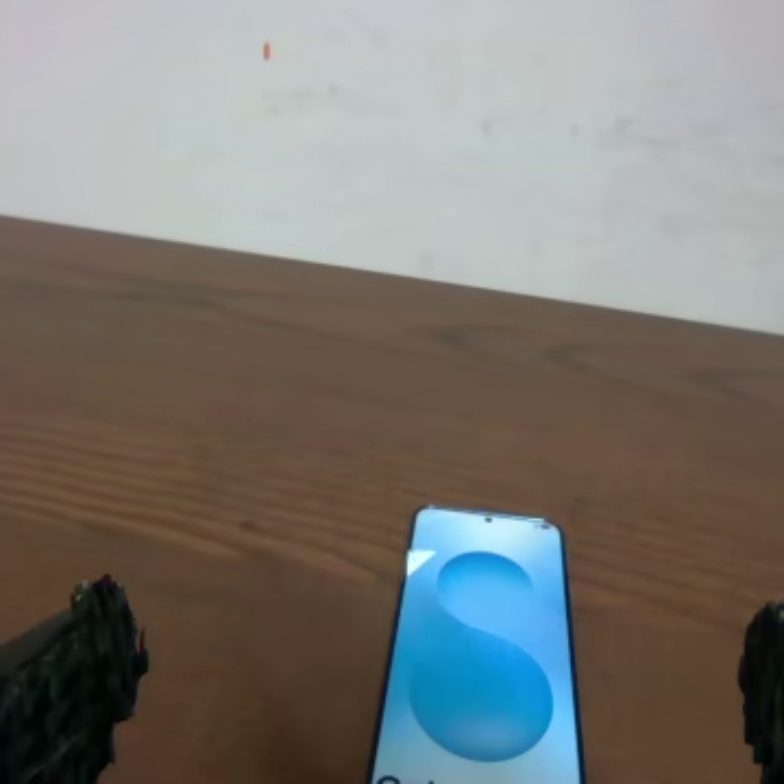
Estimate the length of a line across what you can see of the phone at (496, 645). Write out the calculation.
Real size: about 7.4 cm
Endpoints: (390, 645), (571, 645)
Apparent size = 571 - 390 = 181 px
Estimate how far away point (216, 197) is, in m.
0.605
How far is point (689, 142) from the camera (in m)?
0.545
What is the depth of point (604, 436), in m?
0.445
